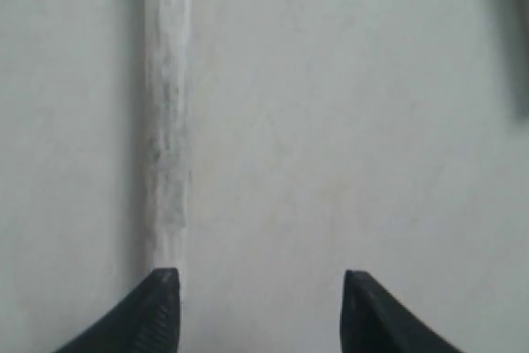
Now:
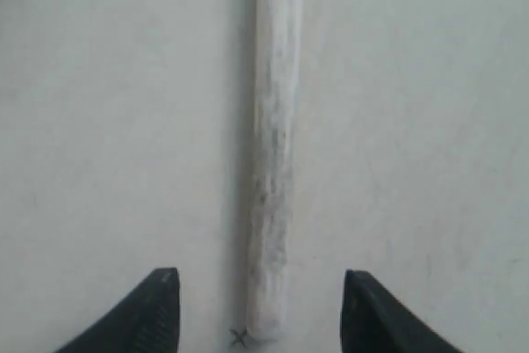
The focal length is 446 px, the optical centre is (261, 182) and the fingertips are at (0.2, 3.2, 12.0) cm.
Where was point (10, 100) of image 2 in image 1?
out of view
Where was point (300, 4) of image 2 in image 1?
out of view
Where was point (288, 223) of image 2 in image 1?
[185, 182]
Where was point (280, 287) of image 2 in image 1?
[178, 249]
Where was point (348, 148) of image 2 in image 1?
[246, 105]
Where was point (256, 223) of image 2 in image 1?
[151, 182]
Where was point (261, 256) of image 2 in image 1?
[156, 217]
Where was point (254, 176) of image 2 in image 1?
[147, 134]
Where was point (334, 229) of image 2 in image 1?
[236, 189]
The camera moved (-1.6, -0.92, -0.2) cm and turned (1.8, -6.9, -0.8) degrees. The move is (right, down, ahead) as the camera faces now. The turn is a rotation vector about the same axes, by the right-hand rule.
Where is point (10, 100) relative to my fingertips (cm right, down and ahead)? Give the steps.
In image 1: out of view, so can't triangulate
Depth by eye ≈ 13.8 cm
Right of the camera = (x − centre x) × depth ÷ focal length = (10 − 261) × 13.8 ÷ 446 = -7.8 cm
Down from the camera = (y − centre y) × depth ÷ focal length = (100 − 182) × 13.8 ÷ 446 = -2.5 cm
From the fingertips = (right, down, depth) − fingertips = (-7.8, -2.5, 13.8) − (0.2, 3.2, 12.0) = (-8.0, -5.7, 1.8) cm
Between the fingers? no
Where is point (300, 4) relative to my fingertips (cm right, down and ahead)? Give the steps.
In image 1: out of view, so can't triangulate
Depth by eye ≈ 13.7 cm
Right of the camera = (x − centre x) × depth ÷ focal length = (300 − 261) × 13.7 ÷ 446 = 1.2 cm
Down from the camera = (y − centre y) × depth ÷ focal length = (4 − 182) × 13.7 ÷ 446 = -5.5 cm
From the fingertips = (right, down, depth) − fingertips = (1.2, -5.5, 13.7) − (0.2, 3.2, 12.0) = (1.0, -8.7, 1.7) cm
Between the fingers? no
